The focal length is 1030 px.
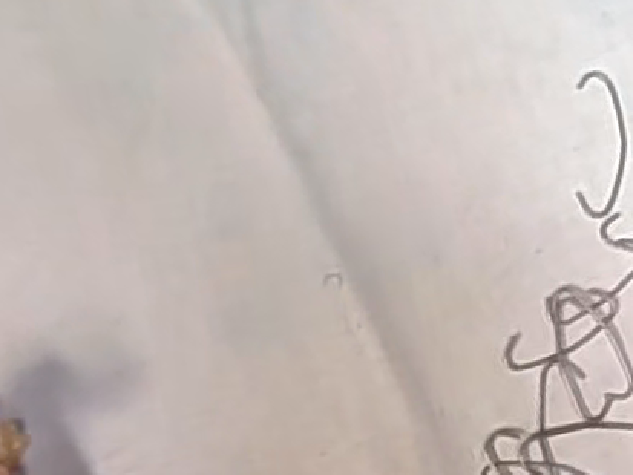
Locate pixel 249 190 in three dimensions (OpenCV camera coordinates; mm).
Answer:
(-22, -15, 342)

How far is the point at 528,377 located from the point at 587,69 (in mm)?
105

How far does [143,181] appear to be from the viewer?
34.4 centimetres

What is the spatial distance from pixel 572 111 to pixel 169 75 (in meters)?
0.135

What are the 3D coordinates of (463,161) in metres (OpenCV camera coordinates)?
(0.049, -0.025, 0.340)

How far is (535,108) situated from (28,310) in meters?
0.179

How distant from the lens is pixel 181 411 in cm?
32.9

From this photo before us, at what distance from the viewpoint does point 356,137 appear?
1.121ft

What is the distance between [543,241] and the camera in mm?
334

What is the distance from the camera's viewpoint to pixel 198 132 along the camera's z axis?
0.345 metres

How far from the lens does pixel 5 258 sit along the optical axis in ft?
1.118

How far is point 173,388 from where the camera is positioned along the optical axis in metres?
0.331

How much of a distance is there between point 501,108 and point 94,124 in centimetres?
13.6

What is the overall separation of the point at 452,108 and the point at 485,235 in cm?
4.4

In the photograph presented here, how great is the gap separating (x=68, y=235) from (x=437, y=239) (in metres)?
0.121

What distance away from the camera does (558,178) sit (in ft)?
1.106

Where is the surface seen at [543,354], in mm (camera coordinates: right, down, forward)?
(73, 38, 329)

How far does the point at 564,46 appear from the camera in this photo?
0.344 metres
